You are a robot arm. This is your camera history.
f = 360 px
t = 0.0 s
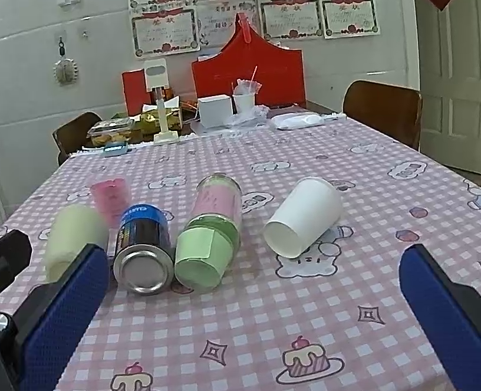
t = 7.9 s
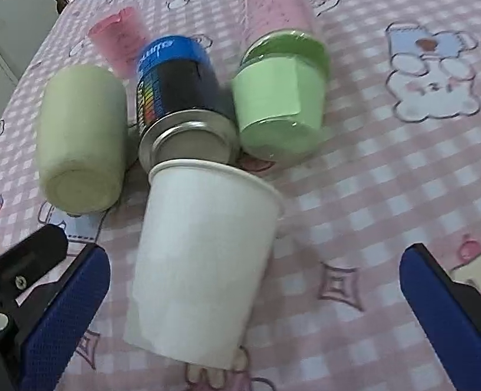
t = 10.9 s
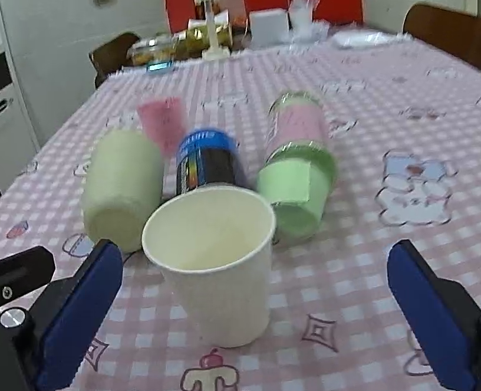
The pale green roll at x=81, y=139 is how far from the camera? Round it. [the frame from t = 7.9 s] About 0.23 metres.
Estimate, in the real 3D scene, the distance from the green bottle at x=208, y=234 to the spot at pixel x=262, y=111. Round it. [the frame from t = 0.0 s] Around 0.74 metres, point to point.
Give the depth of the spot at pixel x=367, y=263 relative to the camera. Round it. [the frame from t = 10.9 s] 0.27 metres.
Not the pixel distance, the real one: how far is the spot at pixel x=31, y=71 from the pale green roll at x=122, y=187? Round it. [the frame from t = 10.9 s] Just about 1.45 metres.
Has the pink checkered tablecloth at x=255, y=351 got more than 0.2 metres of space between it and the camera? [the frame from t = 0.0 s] yes
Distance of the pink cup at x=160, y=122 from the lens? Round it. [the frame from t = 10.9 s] Estimated at 0.43 metres.
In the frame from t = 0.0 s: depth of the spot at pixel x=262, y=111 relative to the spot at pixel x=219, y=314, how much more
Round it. 0.71 metres more distance.
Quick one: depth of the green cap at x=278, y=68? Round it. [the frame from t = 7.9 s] It's 0.21 metres away.
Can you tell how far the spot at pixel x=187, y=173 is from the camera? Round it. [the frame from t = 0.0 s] Around 0.74 metres.
